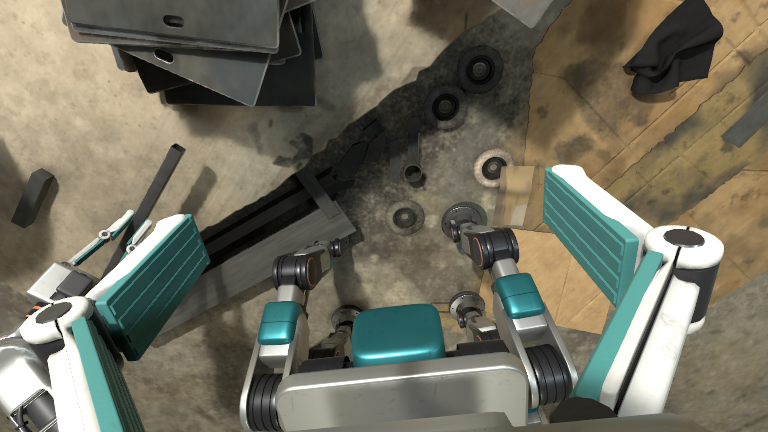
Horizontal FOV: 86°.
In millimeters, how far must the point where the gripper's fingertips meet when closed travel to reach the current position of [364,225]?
838

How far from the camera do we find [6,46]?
0.68 meters

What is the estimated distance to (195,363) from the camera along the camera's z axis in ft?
3.99

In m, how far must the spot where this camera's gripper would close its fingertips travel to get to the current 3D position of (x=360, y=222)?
0.83

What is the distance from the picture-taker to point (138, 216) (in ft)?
2.42

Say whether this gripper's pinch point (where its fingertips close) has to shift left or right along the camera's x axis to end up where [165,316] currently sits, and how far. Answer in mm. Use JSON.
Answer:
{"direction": "left", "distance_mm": 71}

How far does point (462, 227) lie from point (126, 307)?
812 mm

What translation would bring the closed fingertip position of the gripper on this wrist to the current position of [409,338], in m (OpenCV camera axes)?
(0.041, 0.164, 0.376)

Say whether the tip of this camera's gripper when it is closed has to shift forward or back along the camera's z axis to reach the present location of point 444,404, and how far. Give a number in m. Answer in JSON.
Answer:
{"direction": "forward", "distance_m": 0.315}

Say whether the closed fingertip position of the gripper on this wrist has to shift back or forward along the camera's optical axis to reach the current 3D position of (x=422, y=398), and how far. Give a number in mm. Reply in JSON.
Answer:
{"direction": "forward", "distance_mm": 310}

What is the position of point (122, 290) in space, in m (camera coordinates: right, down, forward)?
(-0.081, 0.023, 0.126)

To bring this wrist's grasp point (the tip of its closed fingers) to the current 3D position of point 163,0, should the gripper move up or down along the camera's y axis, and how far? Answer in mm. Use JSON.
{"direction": "up", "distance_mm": 253}

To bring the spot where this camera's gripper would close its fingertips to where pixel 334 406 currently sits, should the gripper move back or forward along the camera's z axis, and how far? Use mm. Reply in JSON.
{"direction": "forward", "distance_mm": 316}

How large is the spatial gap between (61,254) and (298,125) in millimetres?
595

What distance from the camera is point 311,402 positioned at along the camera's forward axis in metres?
0.48

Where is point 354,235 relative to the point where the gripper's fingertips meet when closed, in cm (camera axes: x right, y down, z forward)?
(-6.7, 4.9, 84.9)

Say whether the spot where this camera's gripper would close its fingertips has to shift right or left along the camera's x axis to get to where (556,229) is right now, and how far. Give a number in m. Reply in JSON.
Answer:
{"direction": "right", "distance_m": 0.073}

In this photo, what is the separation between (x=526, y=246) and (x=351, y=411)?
0.69m

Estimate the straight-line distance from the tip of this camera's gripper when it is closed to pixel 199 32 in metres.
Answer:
0.45

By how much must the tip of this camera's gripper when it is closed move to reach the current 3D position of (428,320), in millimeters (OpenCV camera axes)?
(69, 147, 402)
